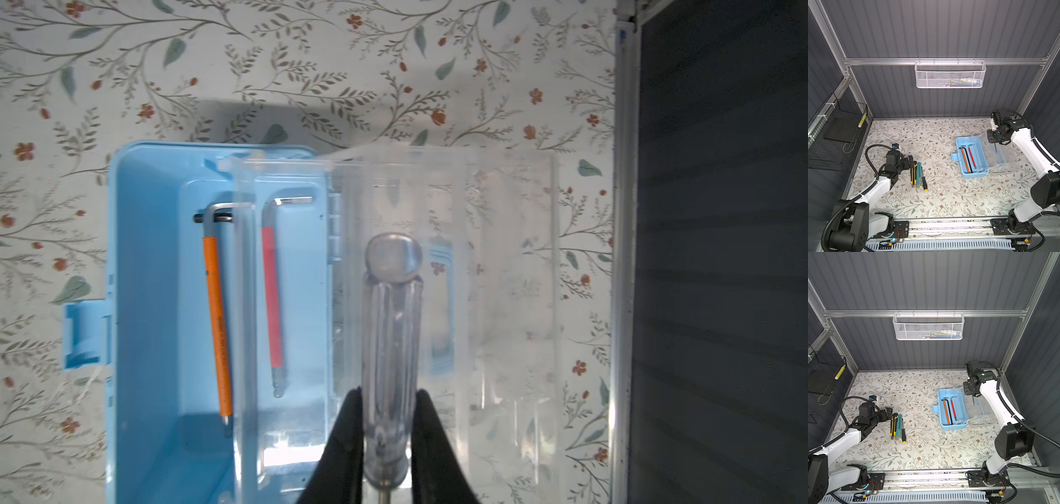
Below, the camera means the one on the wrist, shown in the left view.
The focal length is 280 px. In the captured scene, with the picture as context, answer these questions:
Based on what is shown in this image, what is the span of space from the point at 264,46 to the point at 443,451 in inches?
13.75

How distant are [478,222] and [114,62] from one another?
0.39 m

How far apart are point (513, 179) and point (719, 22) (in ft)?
0.87

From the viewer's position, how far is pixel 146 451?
227 millimetres

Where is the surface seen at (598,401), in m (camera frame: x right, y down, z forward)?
(0.240, 0.166, 0.323)

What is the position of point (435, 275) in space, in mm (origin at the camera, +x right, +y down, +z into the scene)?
(50, 29, 303)

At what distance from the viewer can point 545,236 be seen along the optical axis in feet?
1.05

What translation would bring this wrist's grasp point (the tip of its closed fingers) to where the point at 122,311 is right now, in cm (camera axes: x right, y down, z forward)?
(-19.2, -0.6, 11.1)

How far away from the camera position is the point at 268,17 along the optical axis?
11.26 inches

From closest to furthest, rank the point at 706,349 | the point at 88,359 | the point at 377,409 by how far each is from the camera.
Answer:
1. the point at 377,409
2. the point at 88,359
3. the point at 706,349

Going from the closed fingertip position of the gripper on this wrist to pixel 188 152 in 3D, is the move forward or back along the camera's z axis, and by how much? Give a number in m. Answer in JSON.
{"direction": "forward", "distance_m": 0.117}

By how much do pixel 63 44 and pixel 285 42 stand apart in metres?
0.20

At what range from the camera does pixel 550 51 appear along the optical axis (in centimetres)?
32.3

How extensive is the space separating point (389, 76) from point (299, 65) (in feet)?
0.30

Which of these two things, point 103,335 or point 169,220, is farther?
point 169,220

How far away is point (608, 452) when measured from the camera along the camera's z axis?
0.32 metres

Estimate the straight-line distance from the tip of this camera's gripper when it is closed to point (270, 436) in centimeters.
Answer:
24.9

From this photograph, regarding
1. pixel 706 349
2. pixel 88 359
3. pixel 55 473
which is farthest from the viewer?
pixel 706 349

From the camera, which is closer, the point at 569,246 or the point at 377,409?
the point at 377,409

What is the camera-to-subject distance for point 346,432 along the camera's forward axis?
0.221 ft

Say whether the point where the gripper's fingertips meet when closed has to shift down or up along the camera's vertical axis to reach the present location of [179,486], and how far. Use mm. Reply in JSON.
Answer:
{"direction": "down", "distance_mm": 138}

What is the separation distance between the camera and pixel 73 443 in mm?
258

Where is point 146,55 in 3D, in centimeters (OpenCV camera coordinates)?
(-23.2, -17.2, 27.1)

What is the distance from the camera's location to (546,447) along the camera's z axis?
12.39 inches

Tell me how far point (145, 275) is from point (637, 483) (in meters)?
0.60

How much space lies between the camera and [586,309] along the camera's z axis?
323mm
